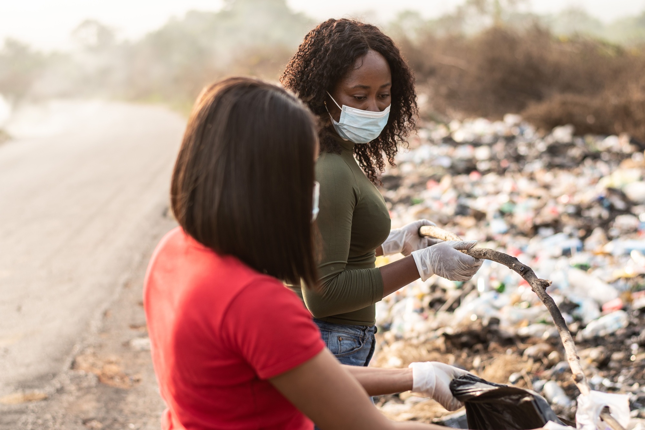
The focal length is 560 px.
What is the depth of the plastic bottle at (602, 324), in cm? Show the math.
Opposite edges: (575, 338), (627, 315)
Actual size ~ 32.9 cm
Size in pixels = sqrt((627 - 575)**2 + (338 - 315)**2) = 57 px
Depth = focal length * actual size / size in pixels = 560 * 32.9 / 57 = 323.2 cm
